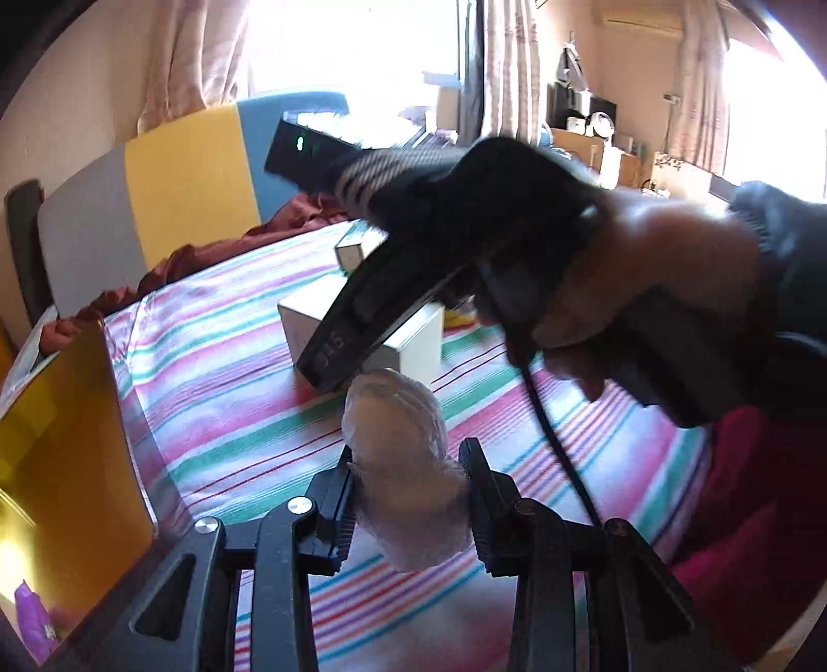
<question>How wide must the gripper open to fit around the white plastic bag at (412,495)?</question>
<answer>3.2 cm</answer>
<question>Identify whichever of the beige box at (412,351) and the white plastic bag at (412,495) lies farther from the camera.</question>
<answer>The beige box</answer>
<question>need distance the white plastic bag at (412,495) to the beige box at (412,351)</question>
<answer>8.8 cm</answer>
